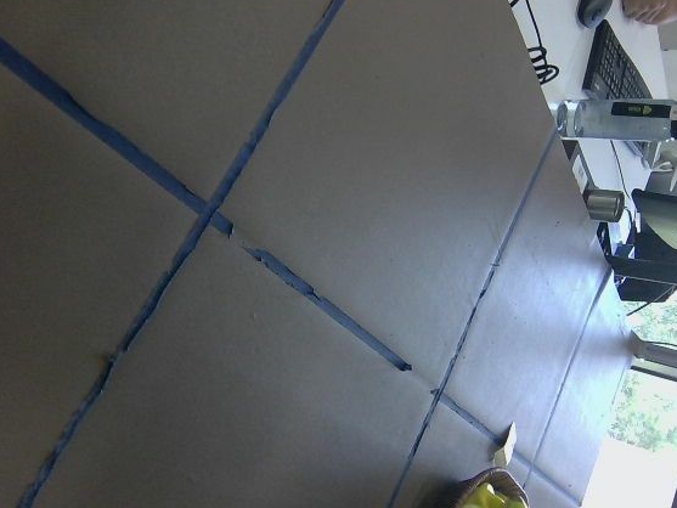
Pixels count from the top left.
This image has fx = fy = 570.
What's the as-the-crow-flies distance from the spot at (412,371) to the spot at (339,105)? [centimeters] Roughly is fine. Around 30 cm.
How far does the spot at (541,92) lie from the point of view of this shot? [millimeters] Around 711 mm.
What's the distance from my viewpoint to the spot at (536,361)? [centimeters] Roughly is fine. Around 86 cm.
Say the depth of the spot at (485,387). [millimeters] Around 739 mm.
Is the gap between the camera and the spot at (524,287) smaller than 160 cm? Yes.
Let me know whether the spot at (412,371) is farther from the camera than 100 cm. No.
